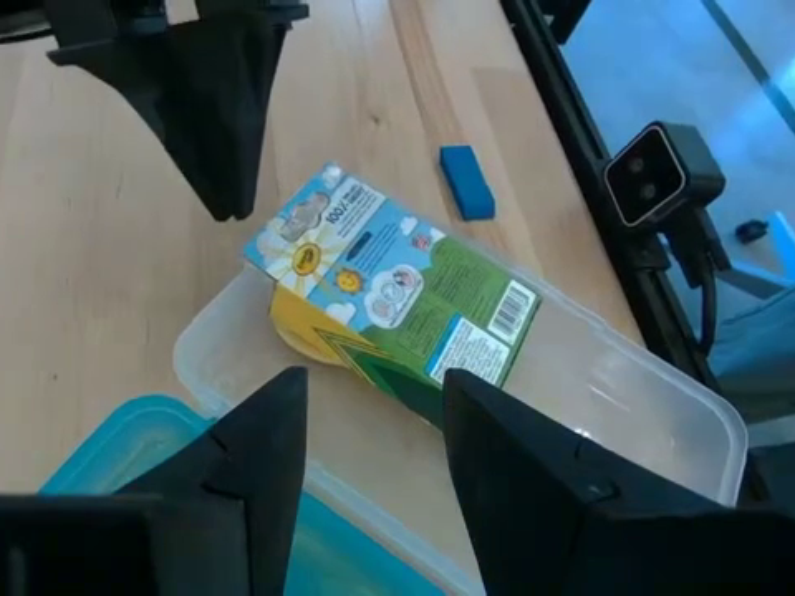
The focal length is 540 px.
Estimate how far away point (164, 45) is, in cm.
17.6
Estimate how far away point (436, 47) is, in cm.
37.5
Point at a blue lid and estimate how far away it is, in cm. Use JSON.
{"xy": [343, 563], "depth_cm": 21.1}
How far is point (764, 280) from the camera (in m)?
1.268
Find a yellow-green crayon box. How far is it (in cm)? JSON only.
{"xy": [398, 305], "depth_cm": 21.9}
